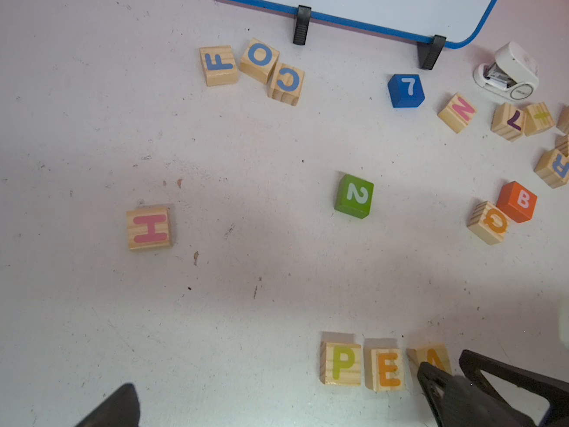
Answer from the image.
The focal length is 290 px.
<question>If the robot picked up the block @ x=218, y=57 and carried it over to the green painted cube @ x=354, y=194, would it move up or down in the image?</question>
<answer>down</answer>
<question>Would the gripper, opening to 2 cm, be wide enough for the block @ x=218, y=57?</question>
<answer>no</answer>
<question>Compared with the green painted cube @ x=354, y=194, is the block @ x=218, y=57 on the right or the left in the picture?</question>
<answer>left</answer>
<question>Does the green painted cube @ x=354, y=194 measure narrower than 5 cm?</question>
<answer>yes</answer>
